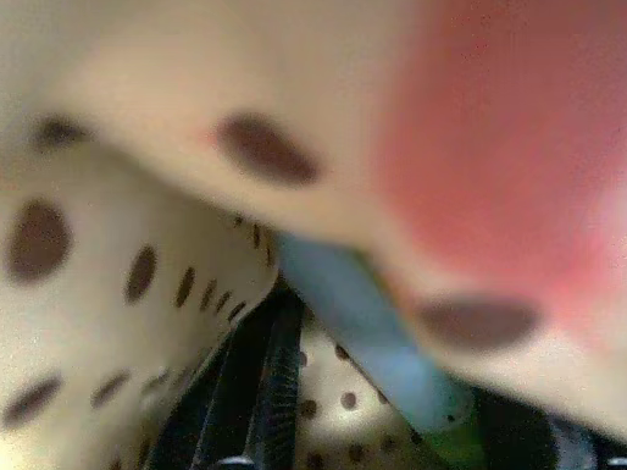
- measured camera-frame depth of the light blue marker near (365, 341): 7.9 cm
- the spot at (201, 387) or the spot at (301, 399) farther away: the spot at (301, 399)
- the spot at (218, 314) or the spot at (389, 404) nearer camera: the spot at (218, 314)
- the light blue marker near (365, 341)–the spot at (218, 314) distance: 2.8 cm
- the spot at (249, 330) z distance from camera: 7.2 cm
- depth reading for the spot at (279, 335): 7.2 cm
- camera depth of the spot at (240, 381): 6.3 cm
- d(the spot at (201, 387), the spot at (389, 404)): 4.0 cm
